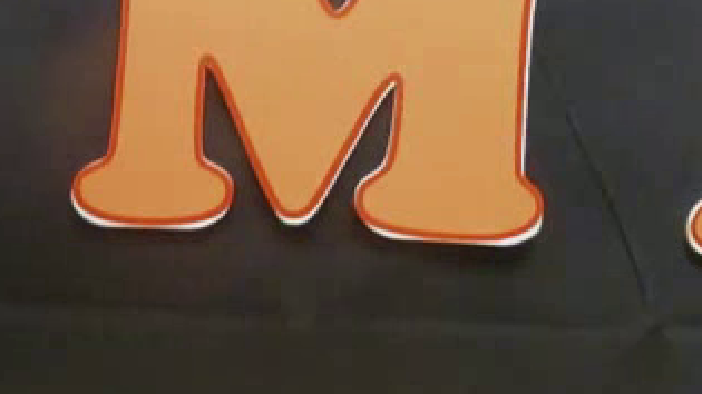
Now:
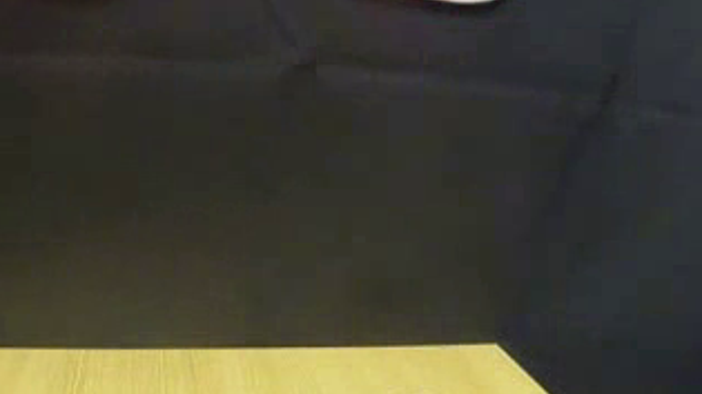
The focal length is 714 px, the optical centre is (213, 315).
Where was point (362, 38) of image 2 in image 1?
[700, 302]
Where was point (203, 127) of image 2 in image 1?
[575, 382]
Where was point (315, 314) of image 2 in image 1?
out of view
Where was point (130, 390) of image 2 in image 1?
out of view
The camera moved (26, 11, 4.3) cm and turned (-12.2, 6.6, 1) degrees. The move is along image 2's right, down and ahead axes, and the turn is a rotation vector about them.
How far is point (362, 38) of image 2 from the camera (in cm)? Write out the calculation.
Same point in image 1: (700, 302)
Lens distortion: too large to triangulate
Estimated depth ≈ 53.4 cm
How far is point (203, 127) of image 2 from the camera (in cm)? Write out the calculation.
Same point in image 1: (575, 382)
Lens distortion: too large to triangulate
Estimated depth ≈ 56.6 cm
